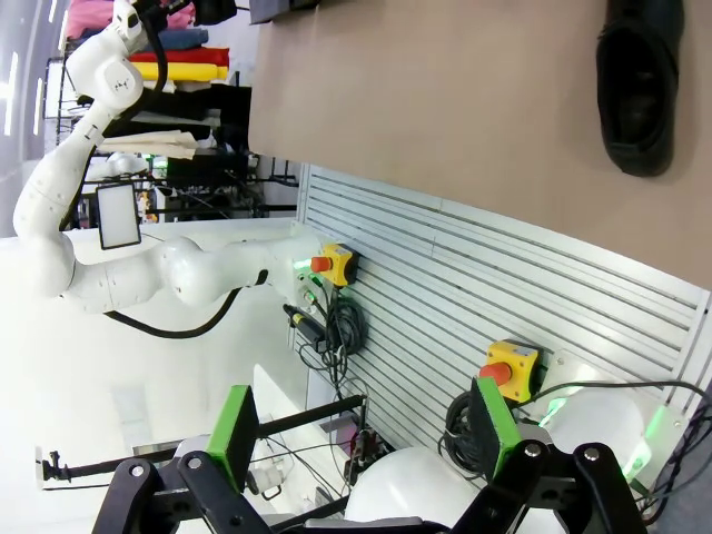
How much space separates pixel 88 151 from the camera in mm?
672

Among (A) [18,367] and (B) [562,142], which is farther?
(A) [18,367]

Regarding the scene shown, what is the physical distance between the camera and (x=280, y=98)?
888 millimetres

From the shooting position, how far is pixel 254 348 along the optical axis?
6.979ft

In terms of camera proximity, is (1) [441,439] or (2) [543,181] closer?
(2) [543,181]

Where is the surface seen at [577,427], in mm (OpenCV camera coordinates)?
(272, 186, 417)

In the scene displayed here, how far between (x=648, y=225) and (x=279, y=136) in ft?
2.613

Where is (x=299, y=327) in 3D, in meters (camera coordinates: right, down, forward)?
(-0.156, 0.148, 1.135)

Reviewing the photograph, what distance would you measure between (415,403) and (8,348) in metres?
1.514

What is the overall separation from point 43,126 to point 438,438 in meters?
4.082

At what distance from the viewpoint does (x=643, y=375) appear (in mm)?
445

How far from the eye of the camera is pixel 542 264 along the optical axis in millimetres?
570

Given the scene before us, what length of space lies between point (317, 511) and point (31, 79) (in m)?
4.144

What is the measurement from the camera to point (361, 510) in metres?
0.334

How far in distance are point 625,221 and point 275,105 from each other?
0.818 metres

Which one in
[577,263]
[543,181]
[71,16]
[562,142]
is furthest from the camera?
[71,16]

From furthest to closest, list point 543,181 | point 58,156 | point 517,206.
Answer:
point 58,156 → point 517,206 → point 543,181

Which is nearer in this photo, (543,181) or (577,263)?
(543,181)

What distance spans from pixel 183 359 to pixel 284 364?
65.1 cm

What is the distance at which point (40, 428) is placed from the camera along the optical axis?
1.275 m

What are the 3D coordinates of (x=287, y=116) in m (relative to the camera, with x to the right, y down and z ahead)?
(-0.154, -0.365, 0.869)

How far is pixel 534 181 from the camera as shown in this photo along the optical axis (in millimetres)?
431

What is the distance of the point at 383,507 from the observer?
12.76 inches
